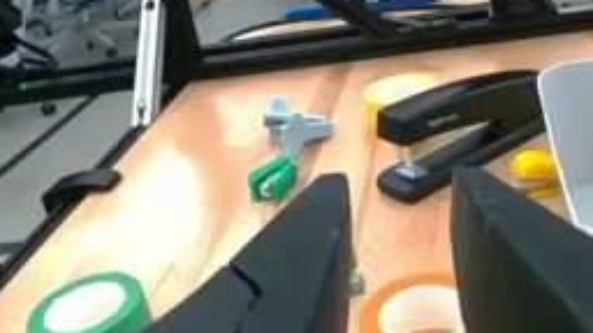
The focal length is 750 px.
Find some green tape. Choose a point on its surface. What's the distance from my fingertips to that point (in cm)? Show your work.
Where the fingertips would meet: at (397, 201), depth ≈ 10.9 cm
Green tape: at (93, 313), depth ≈ 39.6 cm
Ahead = object depth - fingertip depth = 39.6 - 10.9 = 28.7 cm
Right of the fingertips ≈ -13.3 cm
Down from the fingertips ≈ 10.9 cm
Distance = sqrt(ahead^2 + right^2 + down^2) = sqrt(28.7^2 + (-13.3)^2 + 10.9^2) = 33.5 cm
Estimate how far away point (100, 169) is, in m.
0.612
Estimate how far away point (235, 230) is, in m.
0.497
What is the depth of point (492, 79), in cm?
55.2
